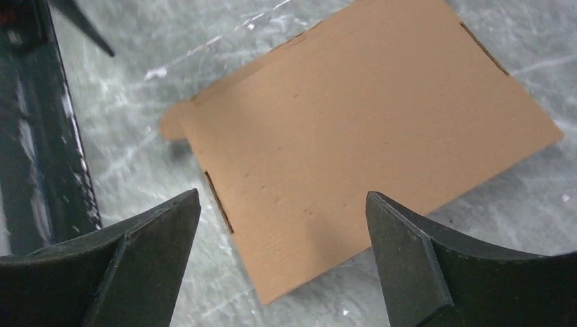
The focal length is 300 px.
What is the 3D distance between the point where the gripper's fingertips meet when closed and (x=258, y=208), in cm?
9.7

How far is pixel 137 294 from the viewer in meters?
0.09

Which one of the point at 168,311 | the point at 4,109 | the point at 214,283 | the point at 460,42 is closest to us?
the point at 168,311

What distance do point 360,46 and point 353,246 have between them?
170 mm

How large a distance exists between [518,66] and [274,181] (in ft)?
0.89

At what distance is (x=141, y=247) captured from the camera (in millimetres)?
93

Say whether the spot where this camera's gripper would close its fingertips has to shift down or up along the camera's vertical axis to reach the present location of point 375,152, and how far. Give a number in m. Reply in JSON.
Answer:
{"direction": "up", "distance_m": 0.026}

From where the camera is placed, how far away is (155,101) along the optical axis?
0.36 meters

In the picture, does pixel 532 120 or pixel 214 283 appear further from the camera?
pixel 214 283

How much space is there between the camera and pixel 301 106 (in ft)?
0.84

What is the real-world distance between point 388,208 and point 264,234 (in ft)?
0.46

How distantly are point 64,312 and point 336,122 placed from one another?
21.3 cm

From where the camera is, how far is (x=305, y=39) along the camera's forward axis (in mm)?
272

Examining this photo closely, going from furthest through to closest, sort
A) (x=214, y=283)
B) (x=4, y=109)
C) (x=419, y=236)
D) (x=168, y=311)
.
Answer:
(x=4, y=109), (x=214, y=283), (x=168, y=311), (x=419, y=236)

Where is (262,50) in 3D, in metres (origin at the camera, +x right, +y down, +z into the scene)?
(-0.038, -0.133, 0.352)

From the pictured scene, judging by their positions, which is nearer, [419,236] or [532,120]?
[419,236]

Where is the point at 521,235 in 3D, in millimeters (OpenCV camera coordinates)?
(202, 65, 259)

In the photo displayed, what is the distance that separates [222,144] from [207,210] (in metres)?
0.09

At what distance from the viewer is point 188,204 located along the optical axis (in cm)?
13.4

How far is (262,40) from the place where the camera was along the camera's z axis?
1.164ft

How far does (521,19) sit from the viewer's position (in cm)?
30.5

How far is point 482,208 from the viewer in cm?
27.0

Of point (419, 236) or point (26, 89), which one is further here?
point (26, 89)

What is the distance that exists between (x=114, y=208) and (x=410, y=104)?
13.04 inches

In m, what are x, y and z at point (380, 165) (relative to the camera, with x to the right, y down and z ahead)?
(0.068, 0.003, 0.232)

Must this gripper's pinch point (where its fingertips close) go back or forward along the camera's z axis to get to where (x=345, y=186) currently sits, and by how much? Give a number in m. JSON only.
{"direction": "forward", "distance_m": 0.084}

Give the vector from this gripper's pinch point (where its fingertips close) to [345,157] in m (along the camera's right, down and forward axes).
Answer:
(0.047, -0.022, 0.090)
